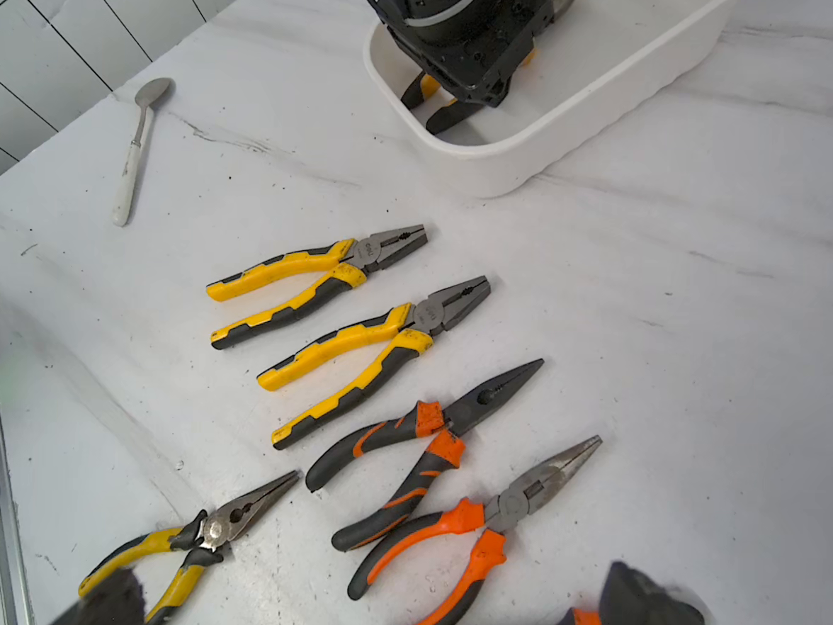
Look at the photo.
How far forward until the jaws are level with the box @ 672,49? The box @ 672,49: 11.2 inches.
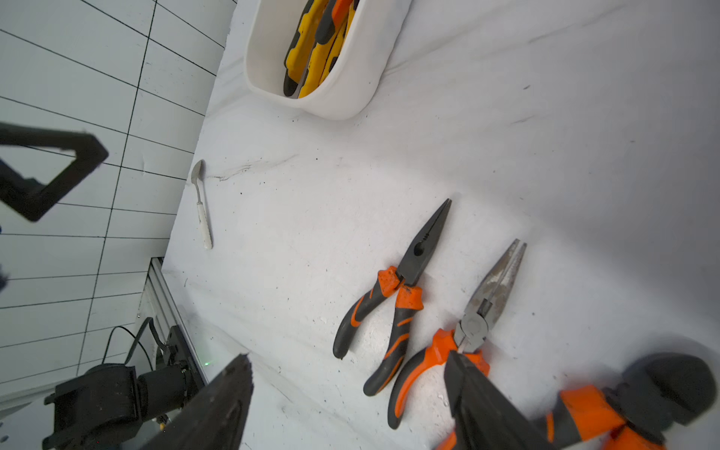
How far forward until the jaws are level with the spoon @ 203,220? The spoon @ 203,220: 13.0 inches.
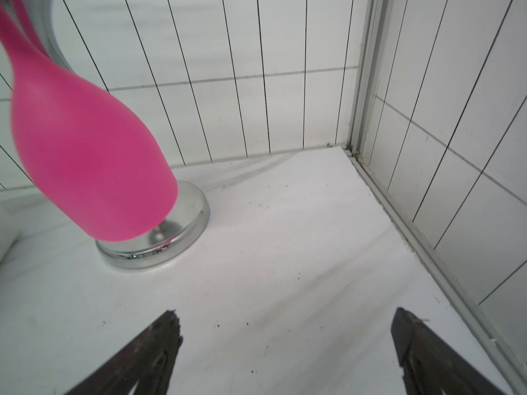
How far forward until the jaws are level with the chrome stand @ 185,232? The chrome stand @ 185,232: 7.2 inches.
